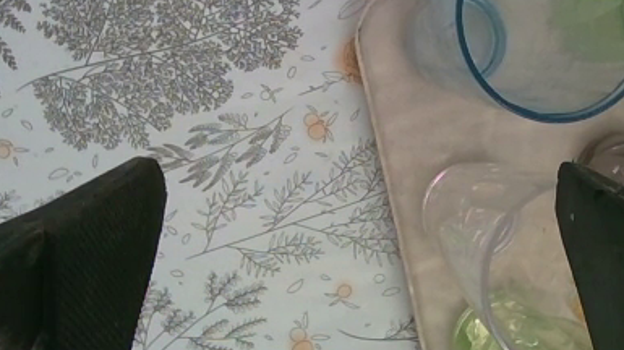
how far the tray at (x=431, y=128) from gripper fingers
Approximately 23.8 cm.
